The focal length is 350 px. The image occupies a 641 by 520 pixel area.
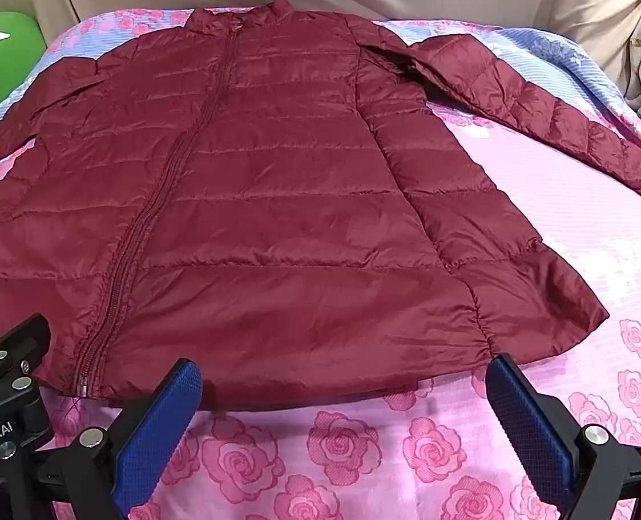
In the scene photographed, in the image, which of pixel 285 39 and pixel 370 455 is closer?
pixel 370 455

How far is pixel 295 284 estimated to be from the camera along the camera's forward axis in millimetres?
188

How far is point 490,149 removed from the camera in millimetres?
357

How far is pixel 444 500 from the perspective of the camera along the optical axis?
13.6cm

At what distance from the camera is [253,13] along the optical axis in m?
0.547

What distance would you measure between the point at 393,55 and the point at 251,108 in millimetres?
230

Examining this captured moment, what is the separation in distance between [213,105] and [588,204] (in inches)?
17.82

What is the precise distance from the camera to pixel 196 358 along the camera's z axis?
0.151 meters

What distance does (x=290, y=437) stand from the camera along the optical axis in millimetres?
163

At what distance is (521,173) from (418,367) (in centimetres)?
28.4

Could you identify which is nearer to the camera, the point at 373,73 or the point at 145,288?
the point at 145,288

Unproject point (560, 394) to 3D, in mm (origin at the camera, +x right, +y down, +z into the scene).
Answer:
(143, 81, 165)

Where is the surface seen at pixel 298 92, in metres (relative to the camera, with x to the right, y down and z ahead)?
(-0.030, -0.208, 0.405)

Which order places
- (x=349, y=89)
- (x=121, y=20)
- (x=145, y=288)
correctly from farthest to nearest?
1. (x=121, y=20)
2. (x=349, y=89)
3. (x=145, y=288)

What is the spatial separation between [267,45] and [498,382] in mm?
549

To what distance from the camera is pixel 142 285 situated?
19.0cm

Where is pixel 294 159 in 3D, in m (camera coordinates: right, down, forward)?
(-0.023, -0.084, 0.289)

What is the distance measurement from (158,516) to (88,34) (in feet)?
2.616

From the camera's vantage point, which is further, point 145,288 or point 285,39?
point 285,39

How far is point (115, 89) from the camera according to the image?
0.440m

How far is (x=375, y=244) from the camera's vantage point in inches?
8.73

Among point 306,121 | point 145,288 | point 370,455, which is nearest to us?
point 370,455

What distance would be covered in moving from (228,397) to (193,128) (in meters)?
0.296
